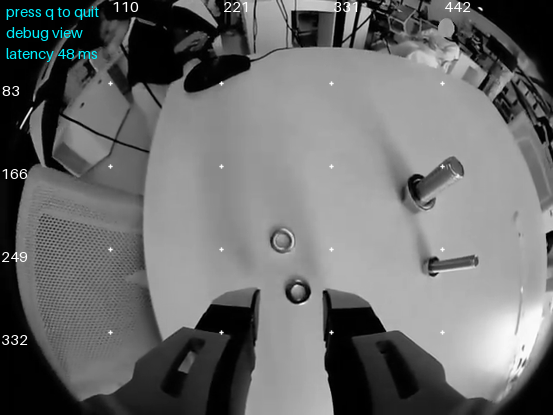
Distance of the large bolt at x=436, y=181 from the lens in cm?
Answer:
10.0 centimetres
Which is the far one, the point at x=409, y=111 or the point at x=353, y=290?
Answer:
The point at x=409, y=111
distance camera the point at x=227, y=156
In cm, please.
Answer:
16.6 centimetres
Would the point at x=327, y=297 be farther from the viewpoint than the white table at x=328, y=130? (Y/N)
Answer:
N
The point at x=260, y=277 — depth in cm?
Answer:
13.1 centimetres
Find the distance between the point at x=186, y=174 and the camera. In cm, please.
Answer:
16.4 centimetres
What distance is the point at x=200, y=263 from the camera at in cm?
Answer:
13.7 centimetres
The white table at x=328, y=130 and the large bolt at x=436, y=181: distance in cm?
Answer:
11.5 centimetres
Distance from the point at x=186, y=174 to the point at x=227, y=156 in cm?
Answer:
4.7 centimetres
